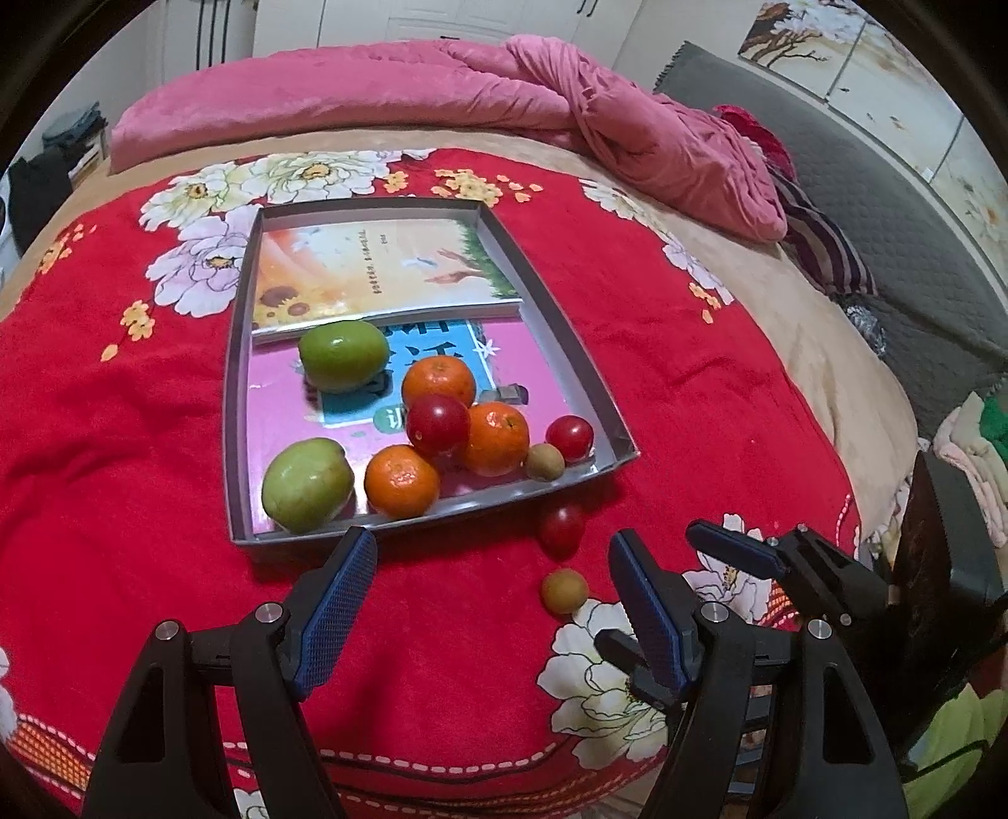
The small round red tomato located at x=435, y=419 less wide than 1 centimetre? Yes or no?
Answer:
no
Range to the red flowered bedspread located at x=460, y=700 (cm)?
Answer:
around 16.0 centimetres
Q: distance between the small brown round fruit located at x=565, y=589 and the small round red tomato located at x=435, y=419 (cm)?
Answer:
around 11.2 centimetres
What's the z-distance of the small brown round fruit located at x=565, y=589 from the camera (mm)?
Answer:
around 193 millimetres
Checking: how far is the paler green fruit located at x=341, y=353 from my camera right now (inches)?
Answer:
around 8.0 inches
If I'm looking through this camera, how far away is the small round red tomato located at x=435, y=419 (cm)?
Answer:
around 18.2 centimetres
